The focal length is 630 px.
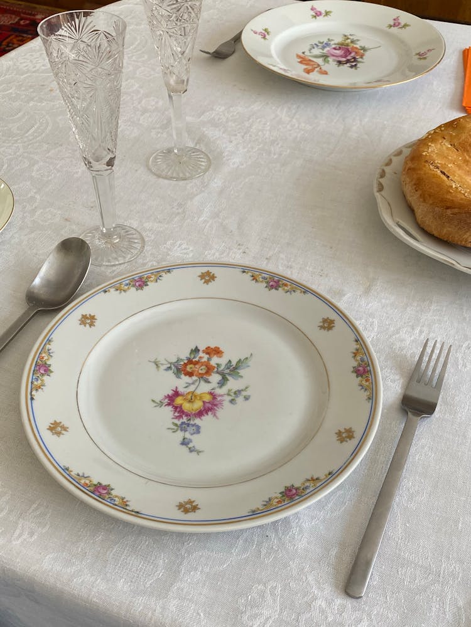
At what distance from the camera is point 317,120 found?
2.92 feet

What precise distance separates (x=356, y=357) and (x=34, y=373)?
0.86ft

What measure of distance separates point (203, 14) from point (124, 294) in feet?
2.46

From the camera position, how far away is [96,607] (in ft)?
1.32

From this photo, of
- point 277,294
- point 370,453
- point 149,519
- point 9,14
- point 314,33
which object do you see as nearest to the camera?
point 149,519

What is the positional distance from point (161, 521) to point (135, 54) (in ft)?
2.76

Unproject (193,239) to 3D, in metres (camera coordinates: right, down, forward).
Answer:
(-0.05, -0.08, 0.70)

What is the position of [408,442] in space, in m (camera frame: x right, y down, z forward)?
(0.13, 0.10, 0.48)

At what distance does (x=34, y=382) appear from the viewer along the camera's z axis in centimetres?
50

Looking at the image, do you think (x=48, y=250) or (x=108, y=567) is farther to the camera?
(x=48, y=250)

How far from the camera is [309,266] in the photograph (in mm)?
666

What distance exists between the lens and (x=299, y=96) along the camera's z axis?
94cm

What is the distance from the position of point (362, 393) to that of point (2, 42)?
257 centimetres

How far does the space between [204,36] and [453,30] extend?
1.42 feet

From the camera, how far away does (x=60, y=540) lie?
1.42 ft

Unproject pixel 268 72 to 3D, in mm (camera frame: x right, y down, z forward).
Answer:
(52, -380, 999)

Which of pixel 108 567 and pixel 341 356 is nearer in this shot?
pixel 108 567

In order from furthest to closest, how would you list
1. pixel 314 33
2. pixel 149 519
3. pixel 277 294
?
pixel 314 33 → pixel 277 294 → pixel 149 519

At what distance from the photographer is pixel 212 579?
41 centimetres

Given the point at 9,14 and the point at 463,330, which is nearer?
the point at 463,330

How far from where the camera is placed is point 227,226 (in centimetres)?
71

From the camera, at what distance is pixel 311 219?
2.39 feet

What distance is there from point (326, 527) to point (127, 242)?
0.38 meters
